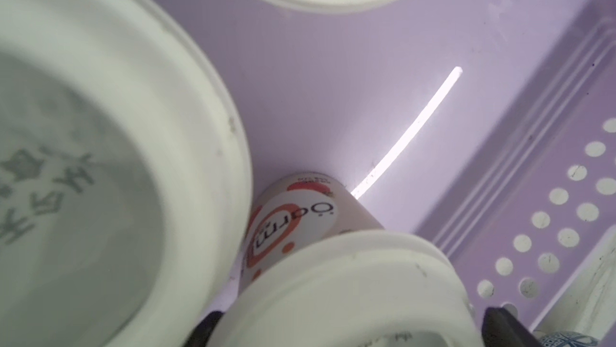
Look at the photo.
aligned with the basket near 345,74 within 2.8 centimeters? No
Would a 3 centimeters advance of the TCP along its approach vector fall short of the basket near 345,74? Yes
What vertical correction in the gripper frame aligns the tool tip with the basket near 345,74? Up 5.2 centimeters
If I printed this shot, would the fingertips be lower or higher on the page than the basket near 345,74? Lower
